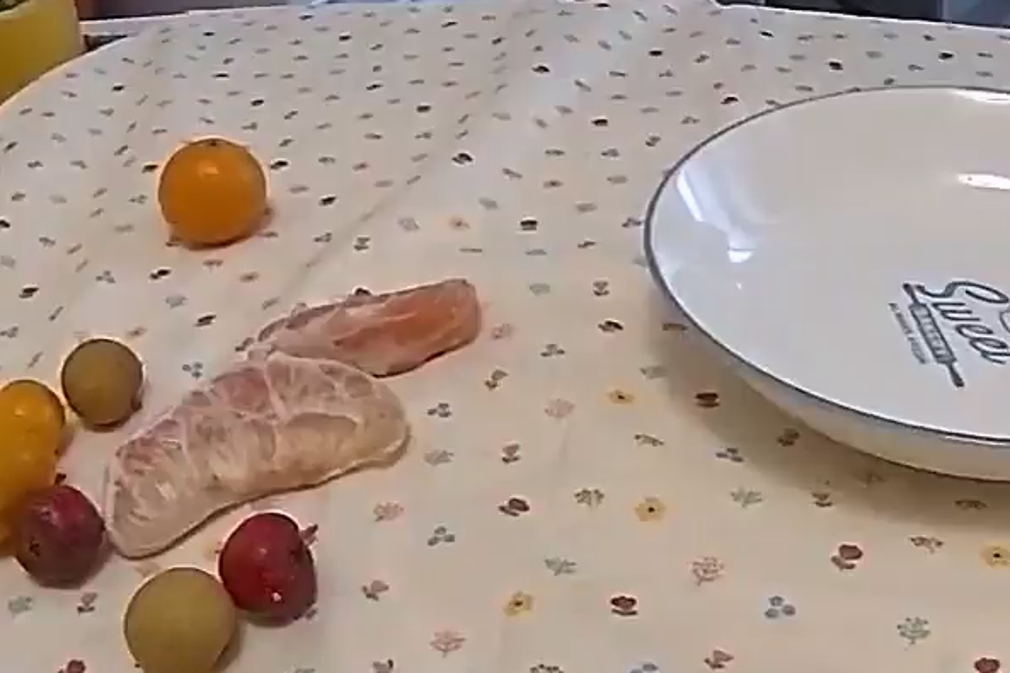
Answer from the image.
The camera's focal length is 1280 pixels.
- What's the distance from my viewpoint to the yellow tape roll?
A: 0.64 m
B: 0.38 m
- A
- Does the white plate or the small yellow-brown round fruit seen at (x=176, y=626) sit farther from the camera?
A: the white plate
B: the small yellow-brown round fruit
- A
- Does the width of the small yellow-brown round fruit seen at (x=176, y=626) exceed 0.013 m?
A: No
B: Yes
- B
